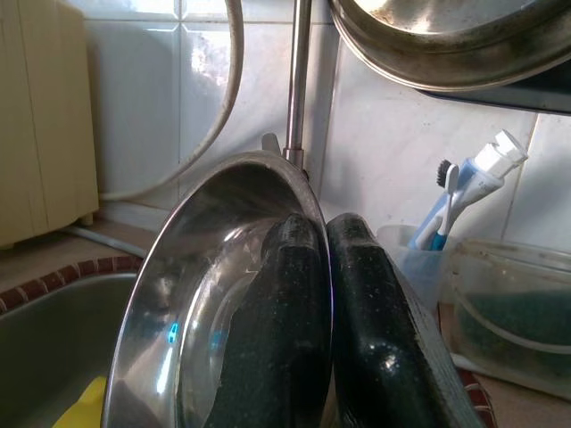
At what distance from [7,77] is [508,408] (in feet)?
1.707

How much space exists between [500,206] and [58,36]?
50.1 cm

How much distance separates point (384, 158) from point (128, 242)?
0.332 meters

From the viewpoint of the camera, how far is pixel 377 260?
7.2cm

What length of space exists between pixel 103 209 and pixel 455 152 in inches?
18.41

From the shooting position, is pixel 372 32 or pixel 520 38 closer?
pixel 520 38

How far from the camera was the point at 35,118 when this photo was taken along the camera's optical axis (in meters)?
0.388

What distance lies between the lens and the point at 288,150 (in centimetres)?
37.2

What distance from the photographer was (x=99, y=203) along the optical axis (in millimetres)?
520

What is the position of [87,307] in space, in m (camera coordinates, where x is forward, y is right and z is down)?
(0.392, -0.217, 0.108)

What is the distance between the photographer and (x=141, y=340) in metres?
0.184

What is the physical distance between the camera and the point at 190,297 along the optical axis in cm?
19.0

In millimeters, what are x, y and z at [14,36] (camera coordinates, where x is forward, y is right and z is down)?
(355, -267, -171)

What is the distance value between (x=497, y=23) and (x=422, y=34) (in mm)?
49

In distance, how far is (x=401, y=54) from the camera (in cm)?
29.7

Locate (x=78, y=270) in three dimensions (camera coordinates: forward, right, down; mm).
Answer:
(394, -228, 68)

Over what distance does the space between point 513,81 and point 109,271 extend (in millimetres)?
433

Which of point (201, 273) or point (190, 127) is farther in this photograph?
point (190, 127)

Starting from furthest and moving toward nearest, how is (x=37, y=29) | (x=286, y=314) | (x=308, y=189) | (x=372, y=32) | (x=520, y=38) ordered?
(x=37, y=29) → (x=372, y=32) → (x=520, y=38) → (x=308, y=189) → (x=286, y=314)

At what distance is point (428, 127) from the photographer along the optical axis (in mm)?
351

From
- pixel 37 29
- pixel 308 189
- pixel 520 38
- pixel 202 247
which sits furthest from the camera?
pixel 37 29

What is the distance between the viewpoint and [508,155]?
260mm

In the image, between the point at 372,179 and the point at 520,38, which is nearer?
the point at 520,38
